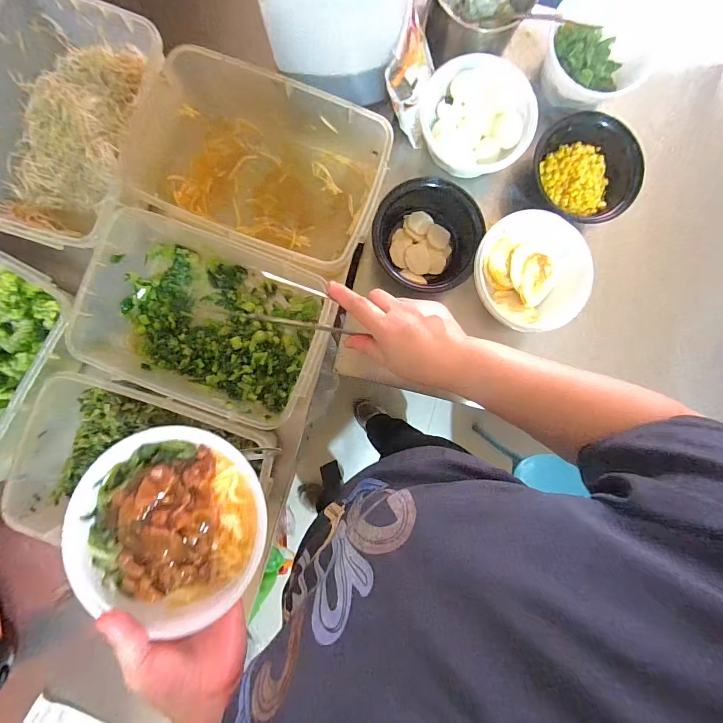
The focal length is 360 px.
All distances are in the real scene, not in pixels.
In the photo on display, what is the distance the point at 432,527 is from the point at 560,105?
0.653 meters

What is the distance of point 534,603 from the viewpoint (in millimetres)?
186

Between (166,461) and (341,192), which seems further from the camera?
(341,192)

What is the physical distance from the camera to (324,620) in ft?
0.812

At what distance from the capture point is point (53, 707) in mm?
544

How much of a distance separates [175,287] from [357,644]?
0.511 metres

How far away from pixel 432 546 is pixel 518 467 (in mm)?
754

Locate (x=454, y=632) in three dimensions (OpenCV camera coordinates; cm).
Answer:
(5.0, 14.4, 19.4)

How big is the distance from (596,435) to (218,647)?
1.217 ft

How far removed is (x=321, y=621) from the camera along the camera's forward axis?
0.250 meters

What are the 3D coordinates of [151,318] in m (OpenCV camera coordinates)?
(-0.312, -0.064, 0.542)

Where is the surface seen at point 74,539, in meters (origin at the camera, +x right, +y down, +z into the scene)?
(-0.242, 0.150, 0.307)

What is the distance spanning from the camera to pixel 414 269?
0.582 m

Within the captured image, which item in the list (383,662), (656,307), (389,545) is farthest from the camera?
(656,307)

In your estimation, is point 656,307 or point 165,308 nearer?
point 165,308

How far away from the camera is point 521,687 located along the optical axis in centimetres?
16.4

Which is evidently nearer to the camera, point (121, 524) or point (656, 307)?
point (121, 524)

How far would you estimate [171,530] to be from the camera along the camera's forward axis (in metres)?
0.291

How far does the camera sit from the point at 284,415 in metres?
0.466

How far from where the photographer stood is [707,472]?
0.206 m

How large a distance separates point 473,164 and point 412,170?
98mm

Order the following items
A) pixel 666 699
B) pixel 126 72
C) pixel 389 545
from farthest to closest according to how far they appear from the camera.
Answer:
pixel 126 72 > pixel 389 545 > pixel 666 699

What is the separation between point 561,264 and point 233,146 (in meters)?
0.529
